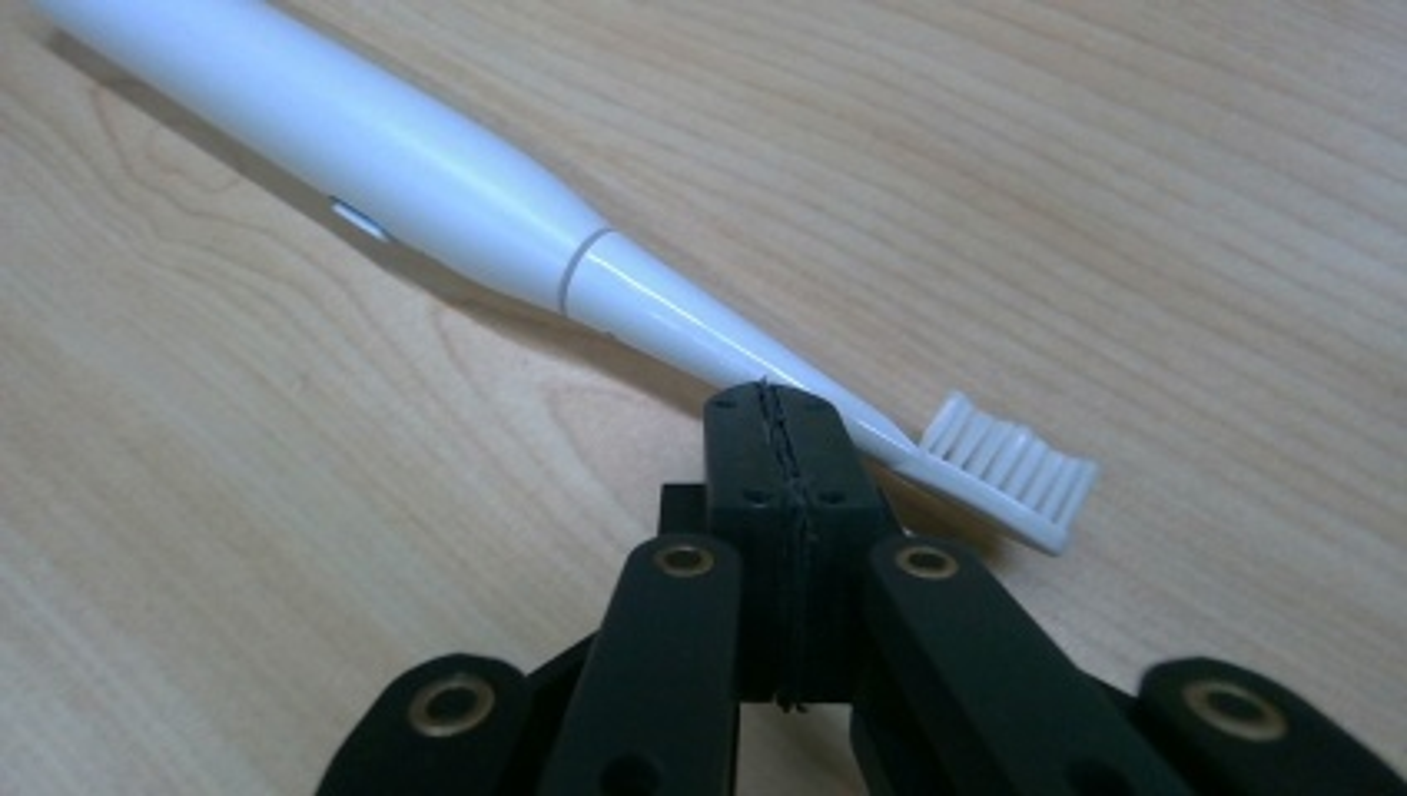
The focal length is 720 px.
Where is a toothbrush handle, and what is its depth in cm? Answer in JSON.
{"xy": [433, 184], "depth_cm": 11.8}
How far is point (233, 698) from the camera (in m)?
0.109
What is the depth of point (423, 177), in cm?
11.8
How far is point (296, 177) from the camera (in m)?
0.142
